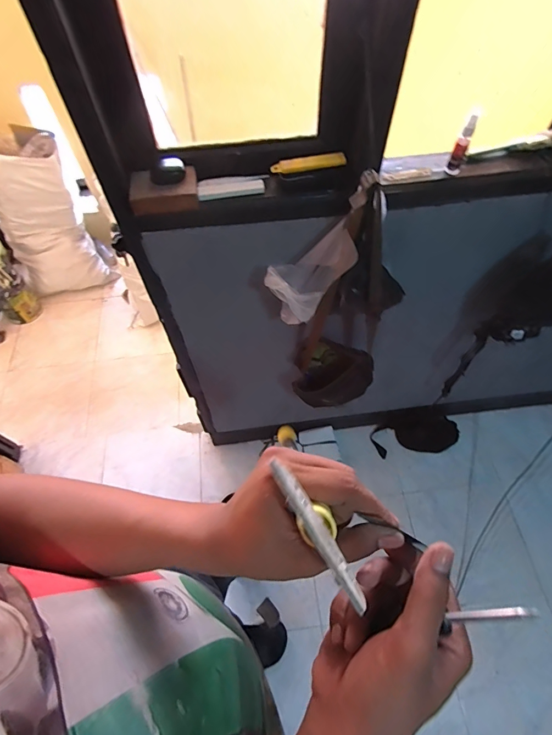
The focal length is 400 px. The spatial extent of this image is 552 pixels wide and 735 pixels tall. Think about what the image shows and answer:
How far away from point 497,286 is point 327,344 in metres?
0.44

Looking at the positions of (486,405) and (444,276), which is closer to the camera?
(444,276)

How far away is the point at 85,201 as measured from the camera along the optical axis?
228.9cm

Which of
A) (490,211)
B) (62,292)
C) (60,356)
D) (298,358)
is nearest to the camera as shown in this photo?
(490,211)

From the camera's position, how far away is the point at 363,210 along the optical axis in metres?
0.63

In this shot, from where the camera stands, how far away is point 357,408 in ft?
5.01

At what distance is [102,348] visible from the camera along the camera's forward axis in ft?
6.87

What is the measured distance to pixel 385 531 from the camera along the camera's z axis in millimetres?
265

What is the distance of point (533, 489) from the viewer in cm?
177.1

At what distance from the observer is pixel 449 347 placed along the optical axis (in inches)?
48.41

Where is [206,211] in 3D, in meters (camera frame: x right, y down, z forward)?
(-0.123, -0.276, 0.706)

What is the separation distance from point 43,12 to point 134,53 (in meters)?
0.15

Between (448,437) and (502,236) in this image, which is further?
(448,437)

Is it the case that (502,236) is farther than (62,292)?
No

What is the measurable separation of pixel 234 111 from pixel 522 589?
167.5 cm

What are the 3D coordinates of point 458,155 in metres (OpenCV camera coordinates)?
(0.320, -0.372, 0.697)

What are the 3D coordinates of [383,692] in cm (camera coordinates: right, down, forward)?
(6.4, 19.4, 23.4)

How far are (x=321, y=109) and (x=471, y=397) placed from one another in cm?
132.4

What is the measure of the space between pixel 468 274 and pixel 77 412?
169.4 centimetres

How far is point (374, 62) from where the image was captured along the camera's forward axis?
562 mm

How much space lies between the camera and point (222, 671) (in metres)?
0.35

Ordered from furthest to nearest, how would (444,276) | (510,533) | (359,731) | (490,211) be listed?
(510,533)
(444,276)
(490,211)
(359,731)

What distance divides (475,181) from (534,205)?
18.2 cm
